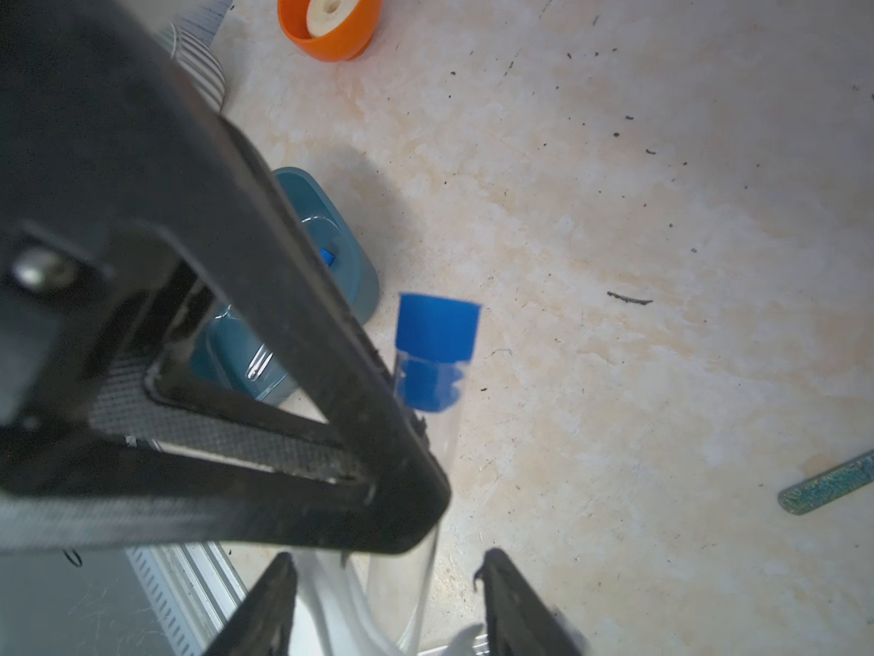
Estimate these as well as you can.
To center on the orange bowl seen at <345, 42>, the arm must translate left.
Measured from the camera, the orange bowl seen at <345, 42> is 34.9cm away.
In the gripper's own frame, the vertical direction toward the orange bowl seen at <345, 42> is up.
